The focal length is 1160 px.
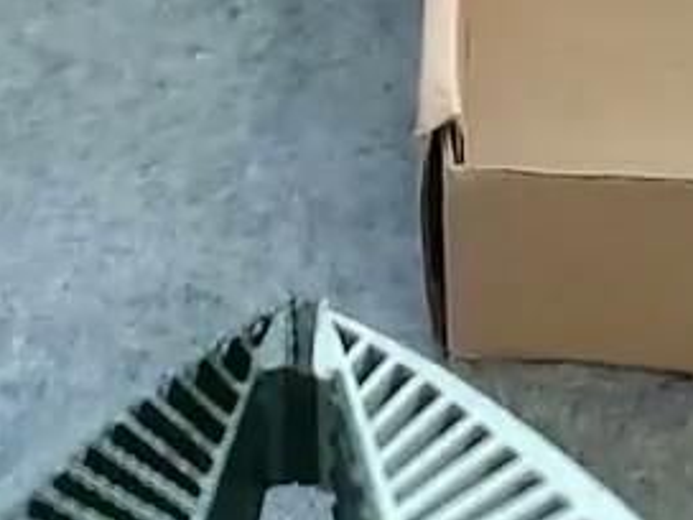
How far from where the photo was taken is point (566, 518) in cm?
9.4

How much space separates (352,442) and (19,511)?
1.15 inches

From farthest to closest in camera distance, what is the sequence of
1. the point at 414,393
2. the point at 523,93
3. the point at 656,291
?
the point at 523,93 > the point at 656,291 > the point at 414,393

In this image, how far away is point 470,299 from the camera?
0.196m

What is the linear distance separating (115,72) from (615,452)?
13.7 cm

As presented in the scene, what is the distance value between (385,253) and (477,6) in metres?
0.065

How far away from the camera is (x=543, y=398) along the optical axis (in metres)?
0.211

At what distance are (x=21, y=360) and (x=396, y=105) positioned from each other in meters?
0.096

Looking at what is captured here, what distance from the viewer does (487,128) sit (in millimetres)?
238

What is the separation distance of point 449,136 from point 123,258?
3.56 inches

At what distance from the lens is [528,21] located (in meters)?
0.255

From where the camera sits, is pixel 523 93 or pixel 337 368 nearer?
pixel 337 368

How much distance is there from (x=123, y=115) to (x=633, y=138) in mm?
110

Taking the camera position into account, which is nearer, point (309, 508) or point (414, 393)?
point (414, 393)

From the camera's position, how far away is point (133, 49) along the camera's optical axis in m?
0.266

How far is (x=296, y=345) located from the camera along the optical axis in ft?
0.398

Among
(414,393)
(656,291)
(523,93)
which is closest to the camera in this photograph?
(414,393)

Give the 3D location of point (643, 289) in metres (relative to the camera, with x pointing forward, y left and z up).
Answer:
(0.186, -0.047, -0.005)

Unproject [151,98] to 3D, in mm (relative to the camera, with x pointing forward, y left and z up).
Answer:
(257, 44, 36)

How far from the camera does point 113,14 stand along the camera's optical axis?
0.894 feet

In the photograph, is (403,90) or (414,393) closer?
(414,393)

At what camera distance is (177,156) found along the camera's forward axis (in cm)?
24.8

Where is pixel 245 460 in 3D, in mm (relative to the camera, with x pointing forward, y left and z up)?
(112, 10, -19)
